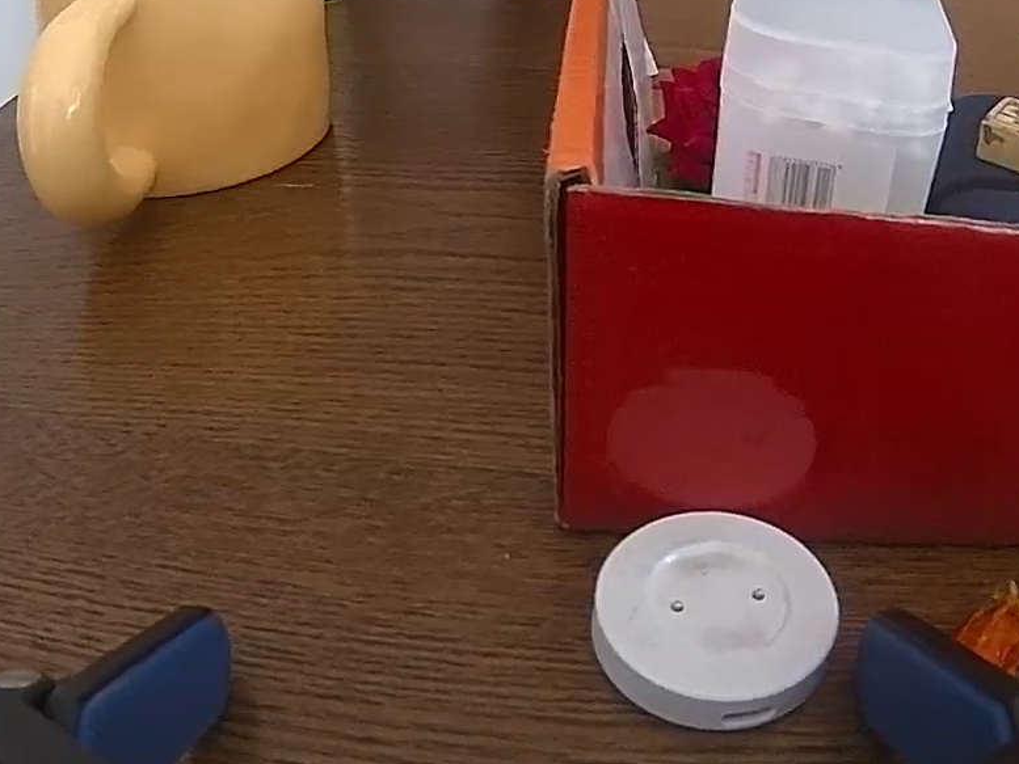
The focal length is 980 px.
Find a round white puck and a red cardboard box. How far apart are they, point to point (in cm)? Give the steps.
Round white puck: pixel (718, 611), depth ≈ 15.3 cm
Red cardboard box: pixel (833, 375), depth ≈ 14.8 cm
Gap in the image plane ≈ 4.2 cm
Depth gap = 15.3 − 14.8 = 0.5 cm
Distance = √(gap in the image plane² + depth gap²) = √(4.2² + 0.5²) = 4.2 cm
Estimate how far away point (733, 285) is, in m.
0.139
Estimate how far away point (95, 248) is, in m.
0.264
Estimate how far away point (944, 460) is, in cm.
15.8
